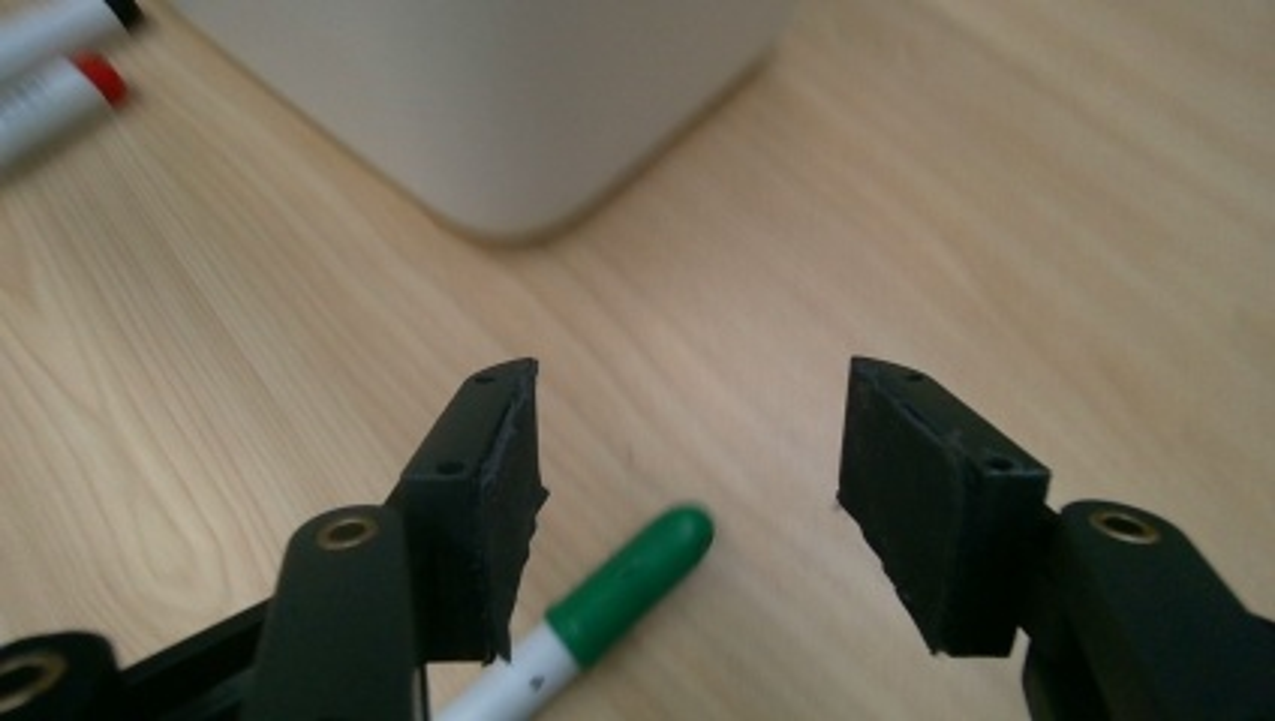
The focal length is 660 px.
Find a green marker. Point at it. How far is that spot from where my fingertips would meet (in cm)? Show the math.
Where the fingertips would meet: pixel (688, 399), depth ≈ 11.2 cm
Green marker: pixel (639, 575), depth ≈ 15.9 cm
Ahead = object depth - fingertip depth = 15.9 - 11.2 = 4.7 cm
Right of the fingertips ≈ -0.8 cm
Down from the fingertips ≈ 4.6 cm
Straight-line distance = √(ahead² + right² + down²) = √(4.7² + (-0.8)² + 4.6²) = 6.6 cm
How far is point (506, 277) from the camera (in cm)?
20.7
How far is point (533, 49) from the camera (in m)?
0.139
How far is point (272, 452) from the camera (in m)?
0.178
